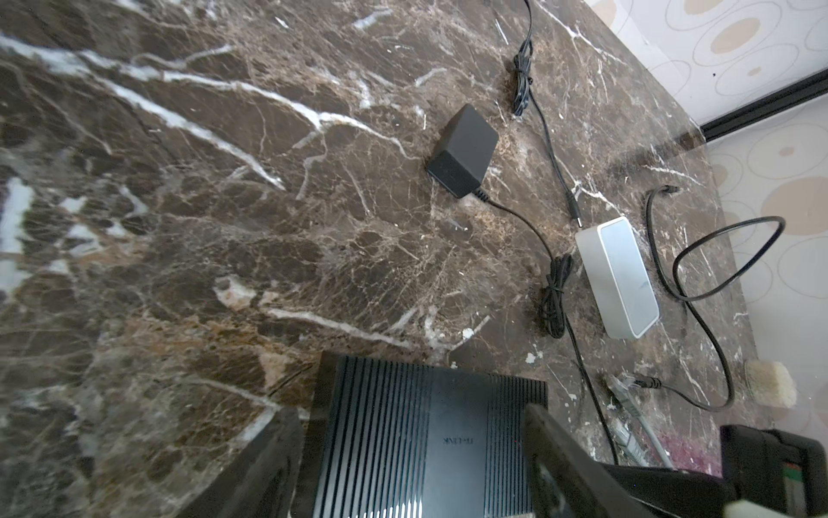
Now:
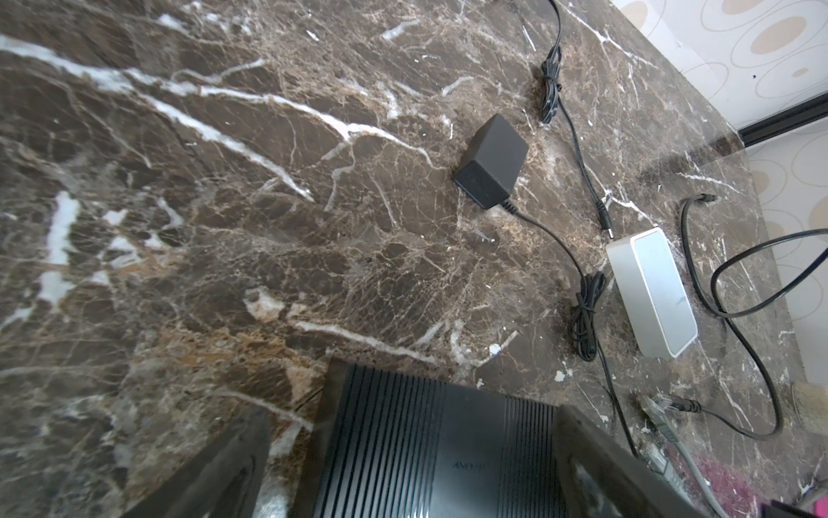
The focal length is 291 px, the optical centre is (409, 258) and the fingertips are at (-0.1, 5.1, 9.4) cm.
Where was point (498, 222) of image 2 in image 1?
[471, 211]
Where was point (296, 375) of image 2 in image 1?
[270, 361]
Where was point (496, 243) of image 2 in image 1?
[469, 231]
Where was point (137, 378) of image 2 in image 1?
[102, 368]
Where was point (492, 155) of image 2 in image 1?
[463, 146]
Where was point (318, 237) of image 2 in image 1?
[290, 226]
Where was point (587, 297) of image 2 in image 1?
[556, 278]
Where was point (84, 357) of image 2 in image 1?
[44, 347]
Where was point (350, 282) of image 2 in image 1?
[324, 270]
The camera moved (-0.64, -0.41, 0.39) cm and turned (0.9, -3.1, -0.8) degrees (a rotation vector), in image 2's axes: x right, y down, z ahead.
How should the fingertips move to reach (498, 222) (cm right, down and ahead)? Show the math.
In image 1: (471, 211)
Lens distortion: small
Corrected for the turn = (471, 211) rotated by (-0.9, 3.1, 0.8) degrees = (488, 216)
Parallax in x = 488 - 498 = -10 px
Pixels from centre = 488 - 409 = 79 px
Depth = (focal length * move right - pixels from centre * move ahead) / parallax = (291 * (-0.64) - 79 * 0.39) / (-10) = (-186.24 - 30.81) / (-10) = -217.05 / (-10) = 21.7 cm
Right of the camera: about 6.7 cm
Down from the camera: about -2.5 cm
Offset = (right, down, depth) - fingertips = (6.7, -2.5, 21.7) - (-0.1, 5.1, 9.4) = (6.8, -7.6, 12.3) cm
Between the fingers? no
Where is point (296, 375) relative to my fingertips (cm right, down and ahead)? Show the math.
In image 1: (270, 361)
Lens distortion: small
Corrected for the turn = (270, 361) rotated by (-0.9, 3.1, 0.8) degrees = (287, 362)
Parallax in y = 362 - 375 = -13 px
Pixels from centre = 362 - 258 = 104 px
Depth = (focal length * move down - pixels from centre * move ahead) / parallax = (291 * (-0.41) - 104 * 0.39) / (-13) = (-119.31 - 40.56) / (-13) = -159.87 / (-13) = 12.3 cm
Right of the camera: about -4.8 cm
Down from the camera: about 4.6 cm
Offset = (right, down, depth) - fingertips = (-4.8, 4.6, 12.3) - (-0.1, 5.1, 9.4) = (-4.7, -0.5, 2.9) cm
Between the fingers? no
